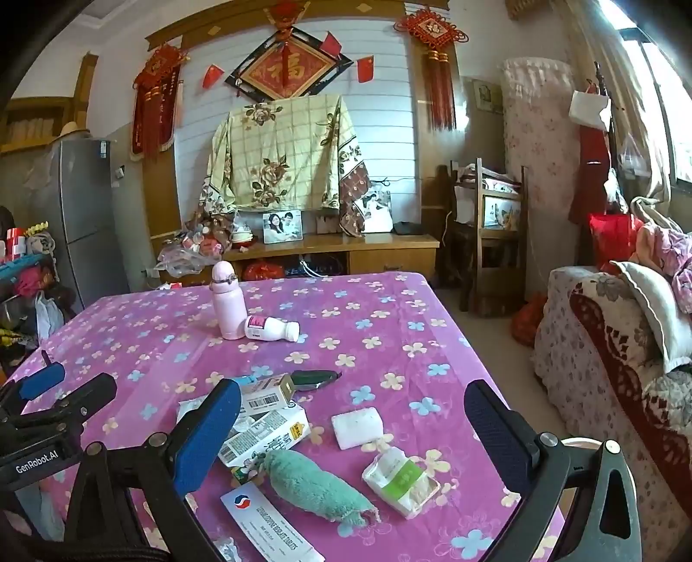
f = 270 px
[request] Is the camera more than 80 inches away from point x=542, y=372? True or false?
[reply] False.
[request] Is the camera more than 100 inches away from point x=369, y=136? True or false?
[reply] False.
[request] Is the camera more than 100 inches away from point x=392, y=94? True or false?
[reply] False.
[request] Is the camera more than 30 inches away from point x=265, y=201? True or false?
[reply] True.
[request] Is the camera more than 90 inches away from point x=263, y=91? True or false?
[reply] False.
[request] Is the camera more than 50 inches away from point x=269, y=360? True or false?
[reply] False.
